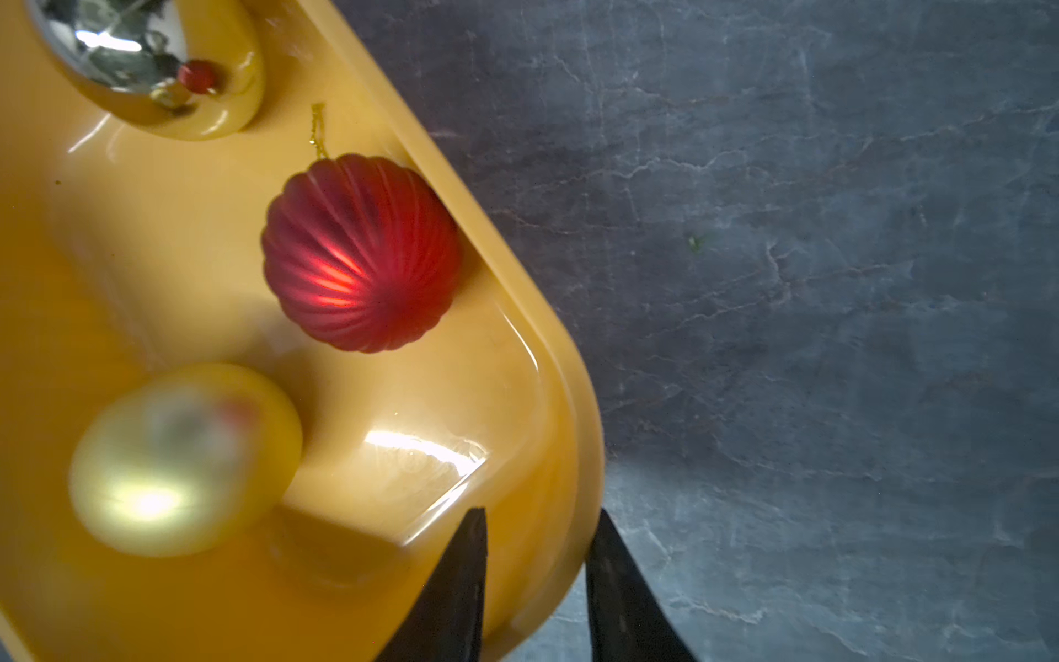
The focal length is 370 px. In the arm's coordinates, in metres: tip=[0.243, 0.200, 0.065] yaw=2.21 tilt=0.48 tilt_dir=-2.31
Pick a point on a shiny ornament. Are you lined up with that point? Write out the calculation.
Shiny ornament: pixel (189, 453)
Where the gripper would land: (534, 533)
Error right in the picture ≈ -0.110 m
Error up in the picture ≈ 0.012 m
Picture right, in the arm's axes = (cos(yaw), sin(yaw)) = (cos(2.21), sin(2.21)) = (-0.597, 0.803)
Picture up, in the arm's axes = (-sin(yaw), cos(yaw)) = (-0.803, -0.597)
Move = error right × picture right + error up × picture up = -0.110 × (-0.597, 0.803) + 0.012 × (-0.803, -0.597) = (0.056, -0.095) m
Goal = tip + move = (0.243, 0.200) + (0.056, -0.095) = (0.299, 0.105) m
Length of the move = √(0.056² + (-0.095)²) = 0.110 m
Lined up (within 0.02 m)? 0.110 ≥ 0.02, so no
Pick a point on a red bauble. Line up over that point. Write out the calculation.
Red bauble: pixel (362, 238)
Where the gripper would land: (534, 533)
Error right in the picture ≈ -0.050 m
Error up in the picture ≈ 0.072 m
Picture right, in the arm's axes = (cos(yaw), sin(yaw)) = (cos(2.21), sin(2.21)) = (-0.597, 0.803)
Picture up, in the arm's axes = (-sin(yaw), cos(yaw)) = (-0.803, -0.597)
Move = error right × picture right + error up × picture up = -0.050 × (-0.597, 0.803) + 0.072 × (-0.803, -0.597) = (-0.028, -0.083) m
Goal = tip + move = (0.243, 0.200) + (-0.028, -0.083) = (0.215, 0.117) m
Length of the move = √((-0.028)² + (-0.083)²) = 0.088 m
Lined up before the move (within 0.02 m)? 0.088 ≥ 0.02, so no
